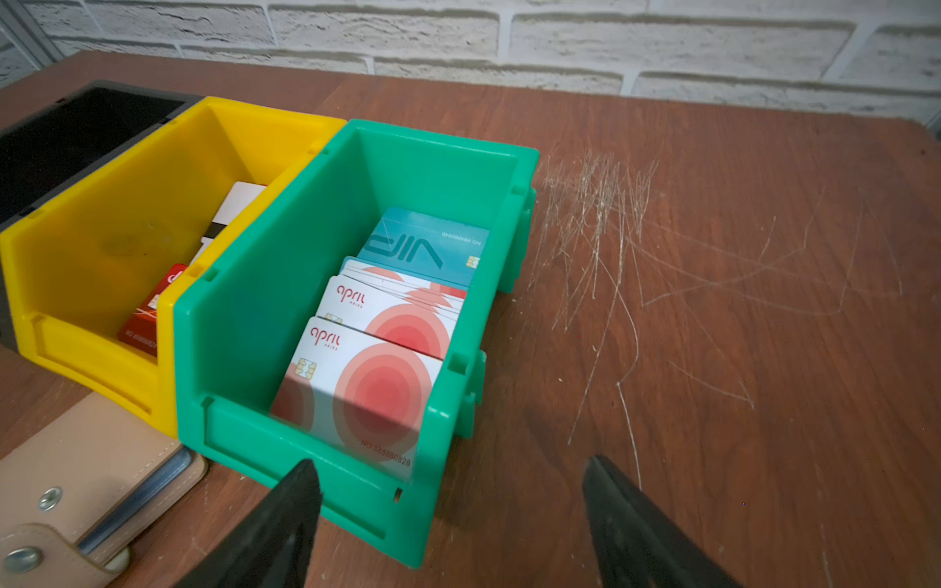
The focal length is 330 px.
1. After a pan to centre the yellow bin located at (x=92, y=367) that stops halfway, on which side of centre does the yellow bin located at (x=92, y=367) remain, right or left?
Left.
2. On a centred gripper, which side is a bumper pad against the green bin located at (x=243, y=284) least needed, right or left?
Right.
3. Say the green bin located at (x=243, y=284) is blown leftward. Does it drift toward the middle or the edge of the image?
The edge.
